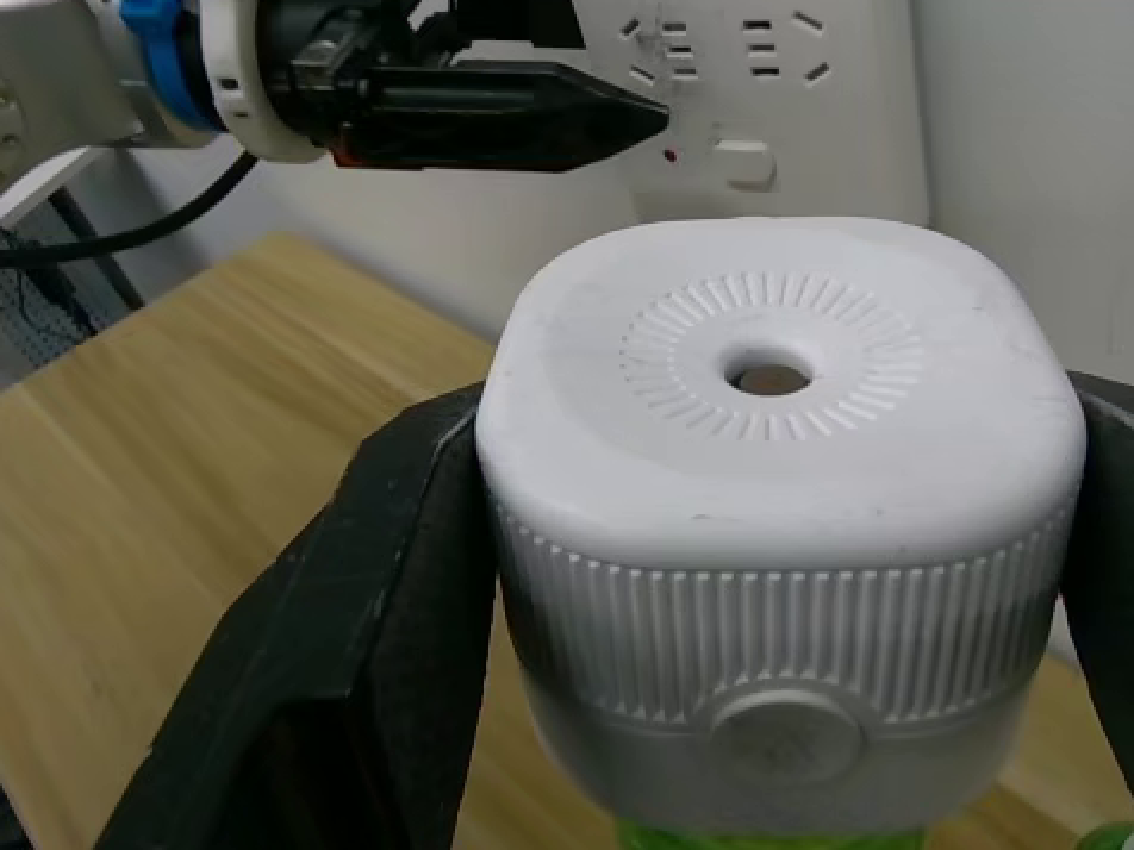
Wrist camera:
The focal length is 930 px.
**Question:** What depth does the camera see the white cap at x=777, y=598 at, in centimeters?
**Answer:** around 7.0 centimeters

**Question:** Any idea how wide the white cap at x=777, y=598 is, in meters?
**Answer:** around 0.047 meters

